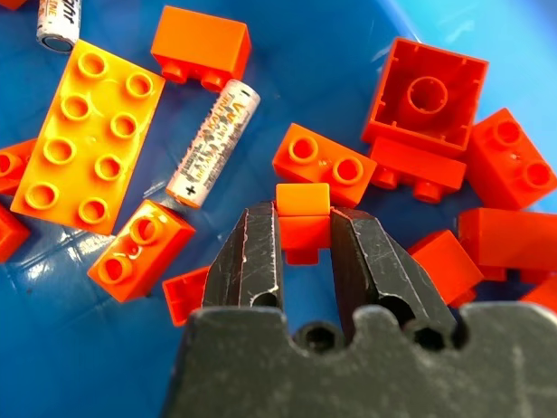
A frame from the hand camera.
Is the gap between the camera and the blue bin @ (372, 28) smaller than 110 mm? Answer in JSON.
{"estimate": false}
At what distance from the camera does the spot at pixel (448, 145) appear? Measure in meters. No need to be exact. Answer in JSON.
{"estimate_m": 0.11}
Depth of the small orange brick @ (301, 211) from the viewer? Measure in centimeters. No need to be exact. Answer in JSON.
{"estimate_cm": 11}
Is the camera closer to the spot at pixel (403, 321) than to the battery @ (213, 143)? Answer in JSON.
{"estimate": true}
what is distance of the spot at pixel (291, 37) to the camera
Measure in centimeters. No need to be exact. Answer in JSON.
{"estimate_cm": 14}
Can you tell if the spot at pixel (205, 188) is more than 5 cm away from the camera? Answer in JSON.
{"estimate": true}
